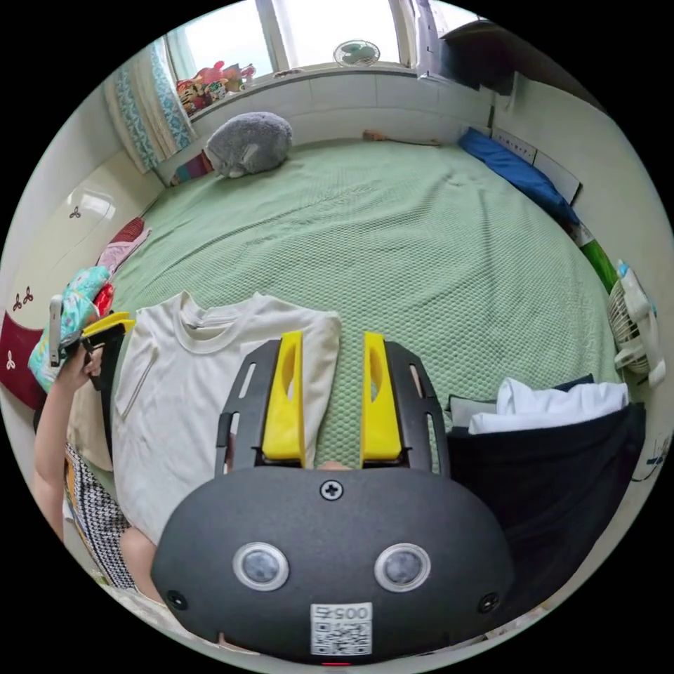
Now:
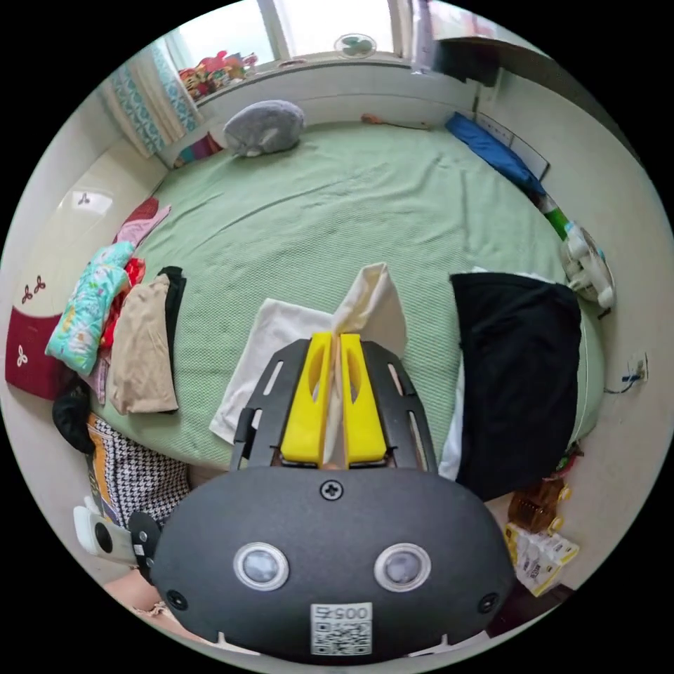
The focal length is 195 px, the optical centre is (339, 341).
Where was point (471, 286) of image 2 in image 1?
[487, 463]
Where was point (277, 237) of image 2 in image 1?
[206, 288]
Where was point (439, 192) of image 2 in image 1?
[448, 217]
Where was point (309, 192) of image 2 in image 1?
[268, 220]
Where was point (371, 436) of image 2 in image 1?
moved
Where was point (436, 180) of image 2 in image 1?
[445, 201]
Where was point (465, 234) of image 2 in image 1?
[488, 288]
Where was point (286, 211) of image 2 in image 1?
[231, 248]
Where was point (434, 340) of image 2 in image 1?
hidden
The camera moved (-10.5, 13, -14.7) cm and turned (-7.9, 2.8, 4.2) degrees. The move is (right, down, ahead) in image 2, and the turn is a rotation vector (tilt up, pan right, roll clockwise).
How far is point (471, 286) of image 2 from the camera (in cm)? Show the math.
Match in image 1: (487, 463)
Lens distortion: too large to triangulate
Estimated depth ≈ 23.9 cm
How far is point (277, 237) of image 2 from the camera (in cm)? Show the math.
Match in image 1: (206, 288)
Lens distortion: too large to triangulate
Estimated depth ≈ 40.7 cm
